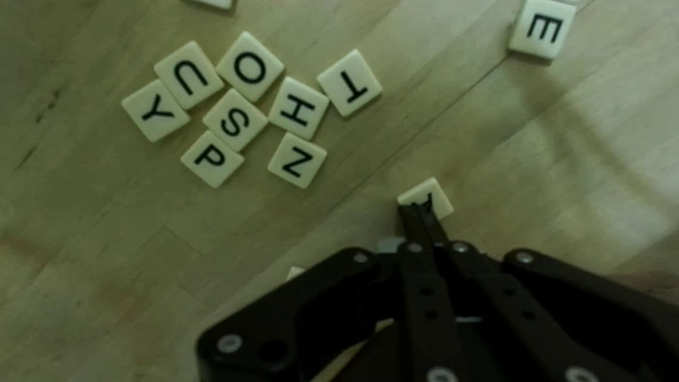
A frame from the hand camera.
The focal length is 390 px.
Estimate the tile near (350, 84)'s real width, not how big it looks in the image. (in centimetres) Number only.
1.8
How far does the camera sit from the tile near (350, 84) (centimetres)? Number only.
14.6
